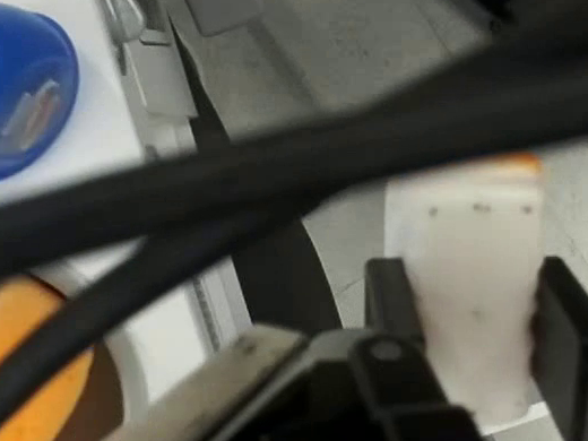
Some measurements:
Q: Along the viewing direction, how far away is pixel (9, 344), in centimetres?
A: It's 34.1 centimetres away.
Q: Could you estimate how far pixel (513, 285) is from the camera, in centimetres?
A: 15.9 centimetres or so.
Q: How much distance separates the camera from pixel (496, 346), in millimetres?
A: 160 millimetres.
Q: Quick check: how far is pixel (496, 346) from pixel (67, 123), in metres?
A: Around 0.253 metres, point to point.
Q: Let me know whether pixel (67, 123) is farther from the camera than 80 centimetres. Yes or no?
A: No.
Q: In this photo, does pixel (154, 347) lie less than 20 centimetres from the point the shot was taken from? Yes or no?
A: No.
